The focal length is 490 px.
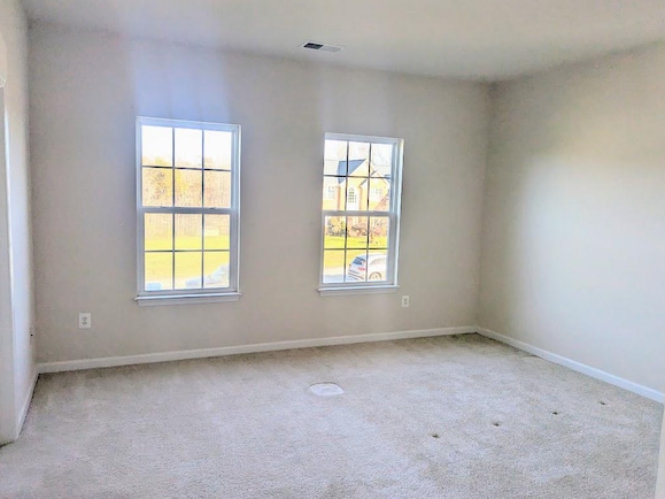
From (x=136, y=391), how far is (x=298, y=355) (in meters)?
1.47

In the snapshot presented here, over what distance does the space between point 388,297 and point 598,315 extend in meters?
1.90

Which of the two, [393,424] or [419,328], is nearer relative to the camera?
[393,424]

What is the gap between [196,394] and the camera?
3482mm

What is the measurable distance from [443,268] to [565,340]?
4.55 feet

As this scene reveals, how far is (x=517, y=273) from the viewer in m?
5.00

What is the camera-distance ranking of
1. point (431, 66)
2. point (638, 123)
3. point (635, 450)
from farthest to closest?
point (431, 66) > point (638, 123) > point (635, 450)

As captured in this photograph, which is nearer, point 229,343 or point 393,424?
point 393,424

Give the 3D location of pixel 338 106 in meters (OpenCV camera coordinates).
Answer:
(0.05, -1.35, 4.63)

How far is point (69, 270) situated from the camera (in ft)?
12.5

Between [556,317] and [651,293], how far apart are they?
2.98 ft

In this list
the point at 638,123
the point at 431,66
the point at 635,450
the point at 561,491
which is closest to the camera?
the point at 561,491

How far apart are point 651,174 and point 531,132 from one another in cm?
126

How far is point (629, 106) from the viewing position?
3909 millimetres

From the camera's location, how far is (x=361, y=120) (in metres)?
4.74

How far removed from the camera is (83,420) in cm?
301

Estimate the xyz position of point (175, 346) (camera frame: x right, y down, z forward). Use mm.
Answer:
(-1375, 847, 4216)

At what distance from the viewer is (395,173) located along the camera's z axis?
16.5 ft

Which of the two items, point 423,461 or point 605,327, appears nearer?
point 423,461

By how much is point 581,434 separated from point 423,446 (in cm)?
108

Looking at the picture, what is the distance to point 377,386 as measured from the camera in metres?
3.77

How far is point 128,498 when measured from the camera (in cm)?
225

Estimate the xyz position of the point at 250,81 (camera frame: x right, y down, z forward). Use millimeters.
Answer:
(-716, -1474, 4277)
